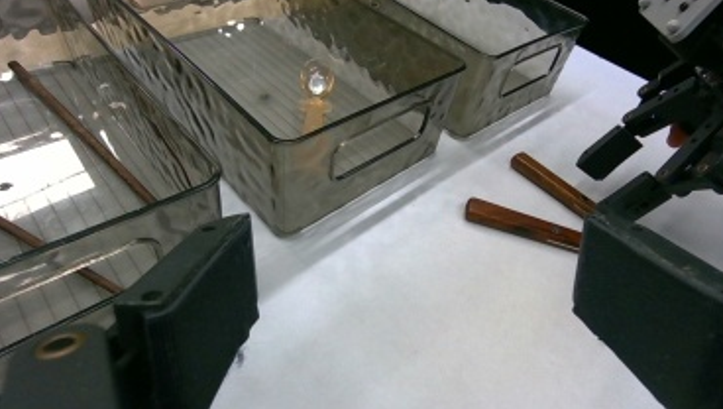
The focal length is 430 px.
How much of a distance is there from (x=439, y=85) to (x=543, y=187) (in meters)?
0.121

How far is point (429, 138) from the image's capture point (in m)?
0.311

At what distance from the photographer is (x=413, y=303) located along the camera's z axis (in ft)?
0.793

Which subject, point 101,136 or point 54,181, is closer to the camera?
point 54,181

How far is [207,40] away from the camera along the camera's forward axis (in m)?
0.407

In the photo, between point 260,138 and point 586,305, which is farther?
point 260,138

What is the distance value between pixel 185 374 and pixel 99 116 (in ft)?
0.996

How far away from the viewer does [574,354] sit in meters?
0.230

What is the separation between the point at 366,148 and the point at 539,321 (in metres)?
0.171

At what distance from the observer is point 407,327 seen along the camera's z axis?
0.231 m

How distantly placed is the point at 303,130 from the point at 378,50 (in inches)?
3.51

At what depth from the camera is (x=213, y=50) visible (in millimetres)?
395

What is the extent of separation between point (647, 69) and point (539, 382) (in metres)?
0.847

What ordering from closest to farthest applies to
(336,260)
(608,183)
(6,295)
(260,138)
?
(6,295) → (260,138) → (336,260) → (608,183)

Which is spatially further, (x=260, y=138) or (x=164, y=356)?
(x=260, y=138)

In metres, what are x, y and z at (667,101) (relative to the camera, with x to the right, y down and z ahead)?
(0.197, -0.067, 0.264)

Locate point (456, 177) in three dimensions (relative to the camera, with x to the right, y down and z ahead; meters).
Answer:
(0.073, -0.020, 0.320)

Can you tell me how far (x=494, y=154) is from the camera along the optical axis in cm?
34.6

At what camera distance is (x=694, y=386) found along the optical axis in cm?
6.6

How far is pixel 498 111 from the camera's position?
360 mm

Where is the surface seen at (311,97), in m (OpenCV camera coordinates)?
(-0.040, -0.087, 0.352)

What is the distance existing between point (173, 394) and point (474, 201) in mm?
248

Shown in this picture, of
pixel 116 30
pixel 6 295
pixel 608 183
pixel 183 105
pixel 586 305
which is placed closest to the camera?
pixel 586 305
